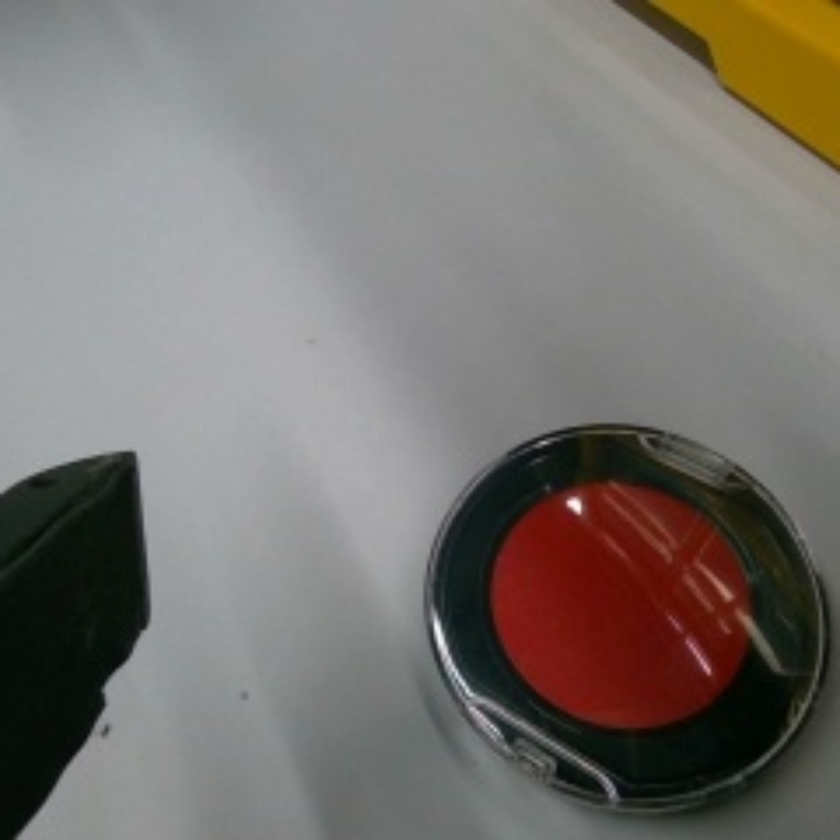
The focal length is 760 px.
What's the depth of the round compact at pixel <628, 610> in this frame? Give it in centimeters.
11.9 centimeters

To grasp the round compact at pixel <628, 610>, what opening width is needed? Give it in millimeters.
61 millimeters

